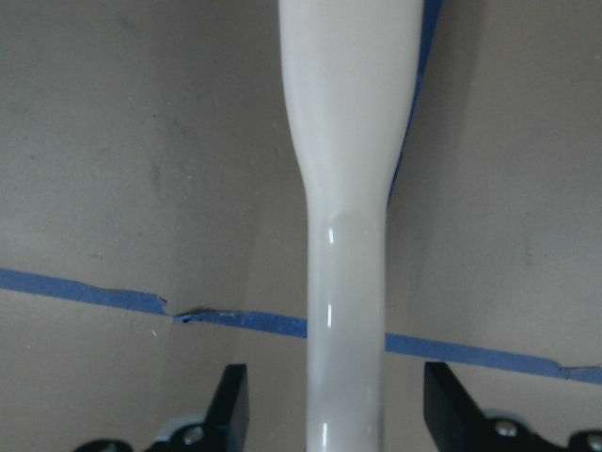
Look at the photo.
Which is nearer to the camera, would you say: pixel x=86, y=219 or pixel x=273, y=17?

Pixel x=273, y=17

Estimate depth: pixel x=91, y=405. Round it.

About 0.22 meters

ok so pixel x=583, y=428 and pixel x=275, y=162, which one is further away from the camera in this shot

Pixel x=583, y=428

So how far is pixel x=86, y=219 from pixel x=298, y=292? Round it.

About 0.10 meters

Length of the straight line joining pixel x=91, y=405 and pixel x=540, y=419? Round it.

About 0.23 meters

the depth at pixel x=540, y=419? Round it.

About 0.22 meters

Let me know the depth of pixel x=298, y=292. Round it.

About 0.20 meters

